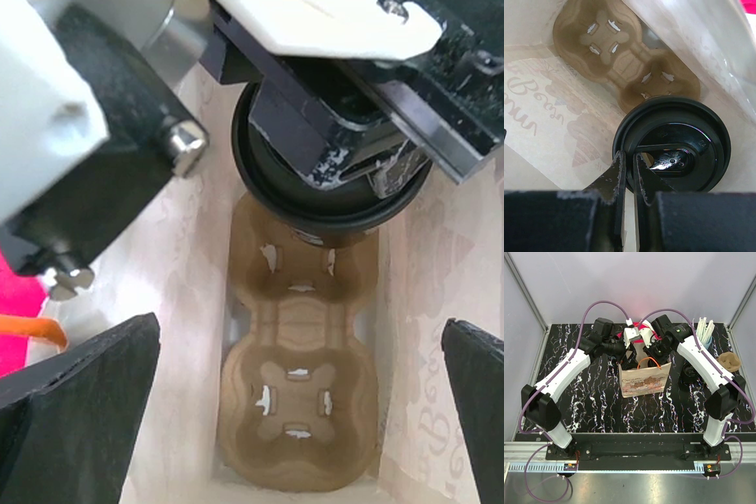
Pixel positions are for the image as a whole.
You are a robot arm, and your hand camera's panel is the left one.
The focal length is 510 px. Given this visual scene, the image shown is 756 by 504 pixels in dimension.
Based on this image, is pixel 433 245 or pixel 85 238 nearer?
pixel 85 238

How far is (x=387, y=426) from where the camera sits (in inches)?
12.39

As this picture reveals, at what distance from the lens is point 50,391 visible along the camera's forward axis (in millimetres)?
92

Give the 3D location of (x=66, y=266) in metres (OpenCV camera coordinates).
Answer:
(-0.024, 0.002, 0.069)

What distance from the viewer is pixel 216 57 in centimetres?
10.2

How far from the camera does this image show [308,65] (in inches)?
3.52

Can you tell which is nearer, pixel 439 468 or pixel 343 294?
pixel 439 468

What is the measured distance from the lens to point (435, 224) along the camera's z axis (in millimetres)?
237

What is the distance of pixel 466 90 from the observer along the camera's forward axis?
7.6 cm

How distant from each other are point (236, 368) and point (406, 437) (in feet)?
0.42

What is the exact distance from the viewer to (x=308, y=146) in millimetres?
94

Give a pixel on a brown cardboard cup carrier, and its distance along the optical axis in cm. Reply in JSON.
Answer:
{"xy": [298, 378], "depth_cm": 36.2}

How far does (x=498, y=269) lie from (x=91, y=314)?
0.454 ft

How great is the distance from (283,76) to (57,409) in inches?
2.84

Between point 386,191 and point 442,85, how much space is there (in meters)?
0.11

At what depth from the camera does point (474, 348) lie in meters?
0.12

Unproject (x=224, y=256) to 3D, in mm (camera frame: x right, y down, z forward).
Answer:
(-17, 3, 339)

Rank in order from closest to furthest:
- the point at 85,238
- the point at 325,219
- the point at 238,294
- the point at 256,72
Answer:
the point at 85,238, the point at 256,72, the point at 325,219, the point at 238,294
